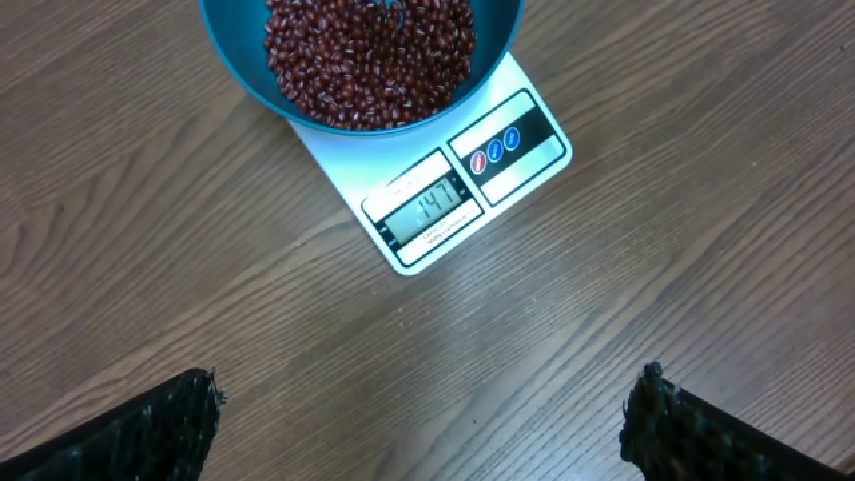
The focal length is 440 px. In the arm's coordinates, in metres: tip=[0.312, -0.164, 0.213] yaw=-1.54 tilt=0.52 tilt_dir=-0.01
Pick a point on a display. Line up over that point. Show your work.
Display: at (425, 209)
Where the gripper would land: (421, 307)
Gap right in the picture: about 0.002 m
Gap up in the picture: about 0.070 m
Picture right, in the arm's axes = (cos(yaw), sin(yaw)) = (cos(-1.54), sin(-1.54)) = (0.031, -1.000)
Picture up, in the arm's axes = (-sin(yaw), cos(yaw)) = (1.000, 0.031)
Move = gap right * picture right + gap up * picture up = 0.002 * (0.031, -1.000) + 0.070 * (1.000, 0.031) = (0.070, 0.000) m
Goal = tip + move = (0.312, -0.164) + (0.070, 0.000) = (0.382, -0.164) m
Distance to move = sqrt(0.070^2 + 0.000^2) = 0.070 m
Lined up before the move (within 0.02 m)? 0.070 >= 0.02, so no
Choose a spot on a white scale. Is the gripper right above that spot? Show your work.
White scale: at (429, 181)
Where the gripper would land: (421, 307)
Gap right in the picture: about 0.005 m
Gap up in the picture: about 0.089 m
Picture right, in the arm's axes = (cos(yaw), sin(yaw)) = (cos(-1.54), sin(-1.54)) = (0.031, -1.000)
Picture up, in the arm's axes = (-sin(yaw), cos(yaw)) = (1.000, 0.031)
Move = gap right * picture right + gap up * picture up = 0.005 * (0.031, -1.000) + 0.089 * (1.000, 0.031) = (0.089, -0.002) m
Goal = tip + move = (0.312, -0.164) + (0.089, -0.002) = (0.401, -0.166) m
Distance to move = sqrt(0.089^2 + (-0.002)^2) = 0.089 m
Lined up (within 0.02 m)? 0.089 >= 0.02, so no
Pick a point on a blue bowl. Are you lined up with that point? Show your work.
Blue bowl: at (245, 51)
Where the gripper would land: (421, 307)
Gap right in the picture: about -0.102 m
Gap up in the picture: about 0.151 m
Picture right, in the arm's axes = (cos(yaw), sin(yaw)) = (cos(-1.54), sin(-1.54)) = (0.031, -1.000)
Picture up, in the arm's axes = (-sin(yaw), cos(yaw)) = (1.000, 0.031)
Move = gap right * picture right + gap up * picture up = -0.102 * (0.031, -1.000) + 0.151 * (1.000, 0.031) = (0.148, 0.107) m
Goal = tip + move = (0.312, -0.164) + (0.148, 0.107) = (0.460, -0.057) m
Distance to move = sqrt(0.148^2 + 0.107^2) = 0.183 m
Lined up (within 0.02 m)? 0.183 >= 0.02, so no
